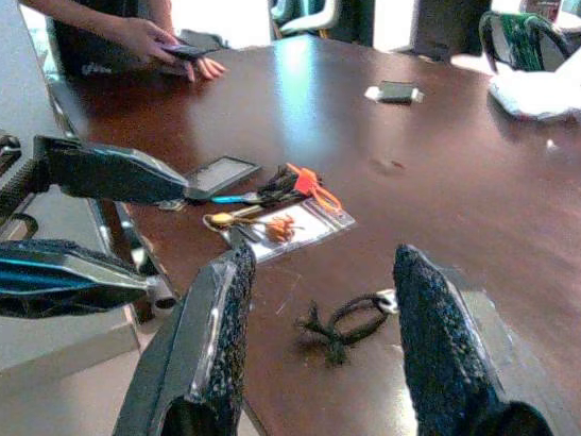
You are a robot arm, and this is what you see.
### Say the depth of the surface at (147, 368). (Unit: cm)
around 7.3 cm

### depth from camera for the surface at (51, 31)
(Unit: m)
around 0.938 m

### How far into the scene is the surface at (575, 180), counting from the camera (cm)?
around 45.7 cm

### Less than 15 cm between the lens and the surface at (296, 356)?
no

